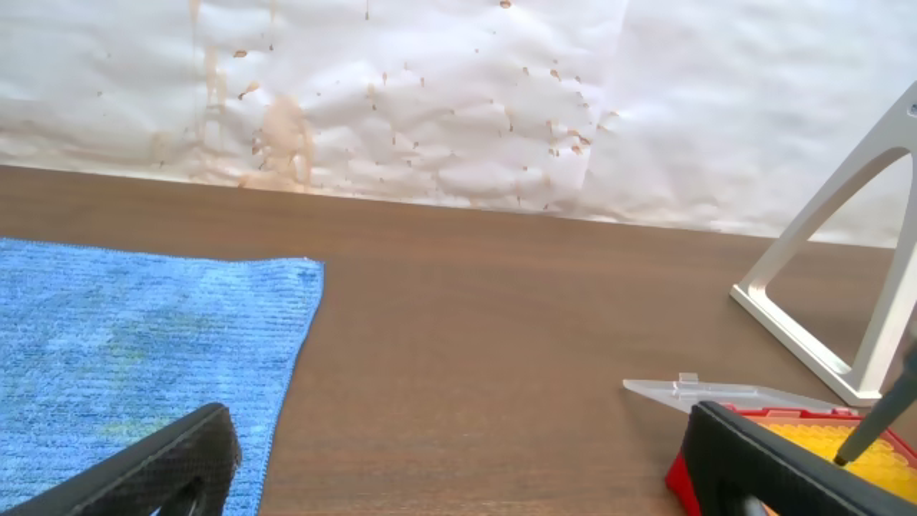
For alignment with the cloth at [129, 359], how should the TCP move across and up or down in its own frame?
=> left 22.9 centimeters, down 12.7 centimeters
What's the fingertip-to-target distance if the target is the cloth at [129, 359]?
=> 31.0 centimeters
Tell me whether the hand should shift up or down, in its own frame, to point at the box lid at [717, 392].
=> down
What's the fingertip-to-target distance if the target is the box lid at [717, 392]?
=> 35.5 centimeters
